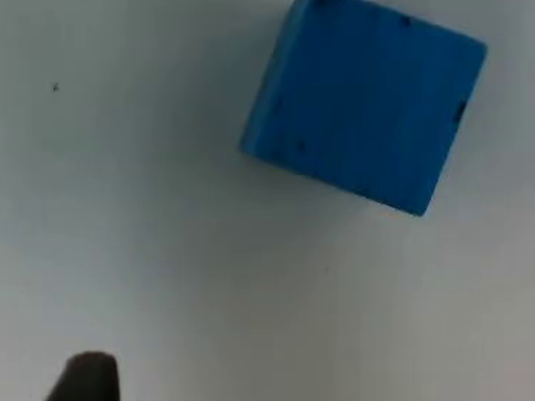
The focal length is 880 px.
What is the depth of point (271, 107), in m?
0.235
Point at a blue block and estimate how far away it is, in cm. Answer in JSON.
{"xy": [367, 86], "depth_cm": 23.3}
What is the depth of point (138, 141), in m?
0.287
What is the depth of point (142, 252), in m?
0.288
